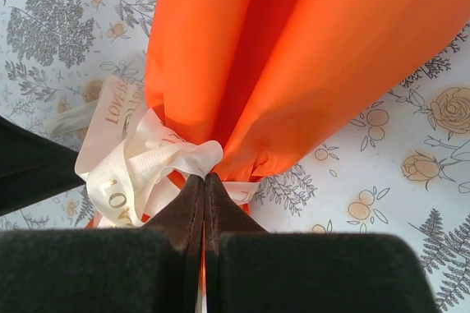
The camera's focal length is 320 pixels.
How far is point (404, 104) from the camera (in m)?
0.200
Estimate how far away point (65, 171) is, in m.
0.231
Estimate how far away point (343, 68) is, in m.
0.154
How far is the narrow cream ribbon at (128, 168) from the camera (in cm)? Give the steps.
True size: about 5.5 cm
Endpoints: (99, 211), (161, 122)
Apparent size = sqrt((161 - 99)^2 + (211 - 122)^2) = 108 px
Depth = focal length * true size / apparent size = 320 * 5.5 / 108 = 16.3 cm
